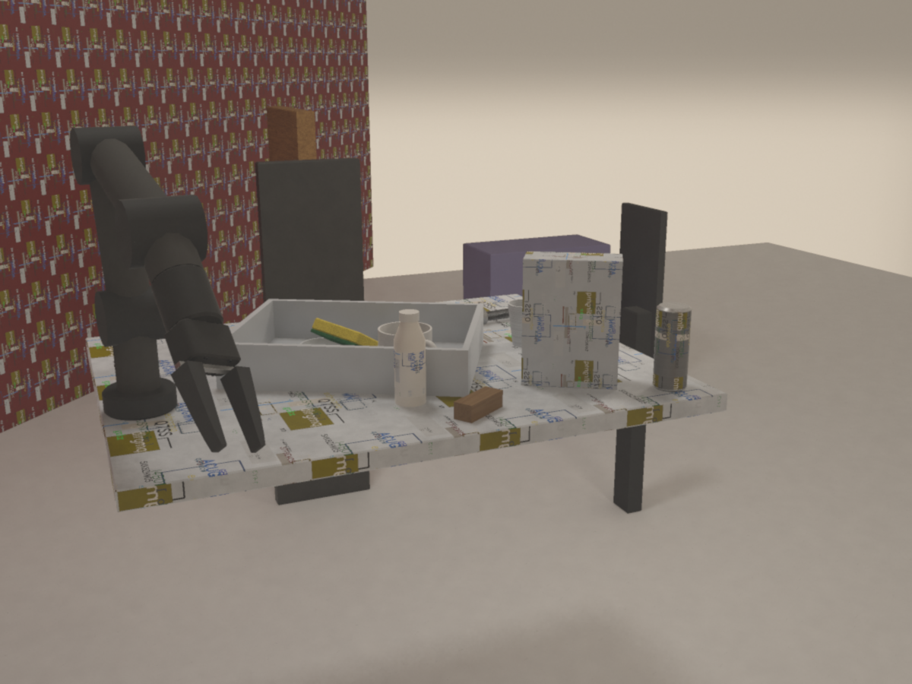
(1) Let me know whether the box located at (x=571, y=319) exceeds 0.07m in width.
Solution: Yes
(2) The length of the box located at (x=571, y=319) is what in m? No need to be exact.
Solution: 0.2m
